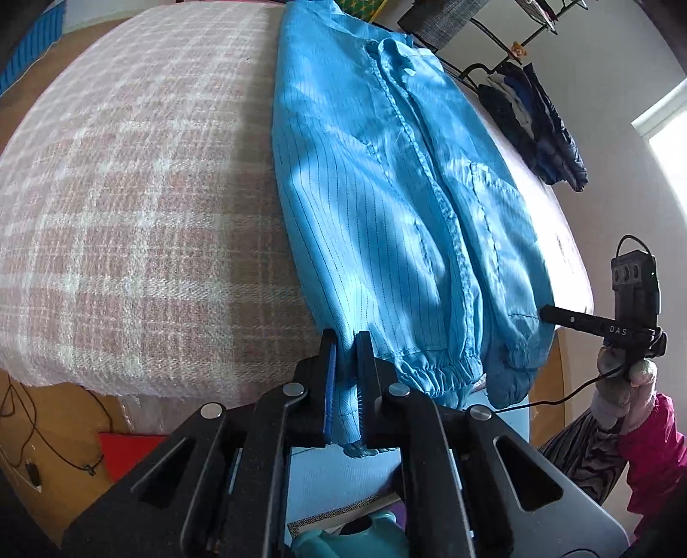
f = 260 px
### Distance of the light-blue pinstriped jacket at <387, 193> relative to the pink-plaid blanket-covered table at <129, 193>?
Approximately 6.4 in.

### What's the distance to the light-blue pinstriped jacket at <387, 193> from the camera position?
Approximately 6.5 in.

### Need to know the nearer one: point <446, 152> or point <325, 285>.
Point <325, 285>.

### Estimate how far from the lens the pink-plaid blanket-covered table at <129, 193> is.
Approximately 4.4 in.

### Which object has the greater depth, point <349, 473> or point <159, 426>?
Point <349, 473>.

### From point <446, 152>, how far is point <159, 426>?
Approximately 11.6 in.

